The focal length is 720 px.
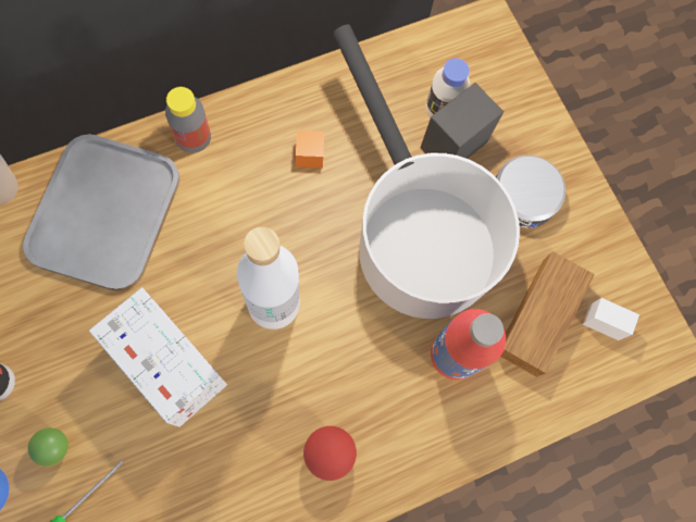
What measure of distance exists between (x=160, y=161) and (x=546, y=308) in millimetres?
490

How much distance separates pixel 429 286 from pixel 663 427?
105.6 cm

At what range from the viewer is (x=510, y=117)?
0.92m

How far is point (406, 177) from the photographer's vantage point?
0.84 meters

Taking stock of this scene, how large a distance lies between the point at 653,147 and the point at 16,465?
5.343 ft

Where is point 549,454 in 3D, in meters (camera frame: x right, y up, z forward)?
(0.449, -0.429, 1.599)

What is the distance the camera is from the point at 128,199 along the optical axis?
0.86 m

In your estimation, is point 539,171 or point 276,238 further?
point 539,171

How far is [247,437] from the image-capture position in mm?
793

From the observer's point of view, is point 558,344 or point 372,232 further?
point 372,232

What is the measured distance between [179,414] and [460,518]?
99.4 cm

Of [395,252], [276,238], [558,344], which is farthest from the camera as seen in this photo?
[395,252]

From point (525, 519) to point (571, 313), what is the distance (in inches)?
35.54

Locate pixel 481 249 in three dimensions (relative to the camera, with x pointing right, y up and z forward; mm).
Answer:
(160, 14, 866)

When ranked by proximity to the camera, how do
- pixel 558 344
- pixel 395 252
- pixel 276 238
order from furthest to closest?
pixel 395 252 > pixel 558 344 > pixel 276 238

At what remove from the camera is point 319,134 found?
0.86 m

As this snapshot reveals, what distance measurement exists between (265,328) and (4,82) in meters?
0.50

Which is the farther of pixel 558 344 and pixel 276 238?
pixel 558 344

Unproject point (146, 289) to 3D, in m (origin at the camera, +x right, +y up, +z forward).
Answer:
(-0.234, -0.033, 0.834)

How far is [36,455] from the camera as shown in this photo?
0.74 metres

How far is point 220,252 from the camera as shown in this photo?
2.791ft

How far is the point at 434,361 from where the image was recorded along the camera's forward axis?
0.81 metres

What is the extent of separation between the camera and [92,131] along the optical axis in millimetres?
1152
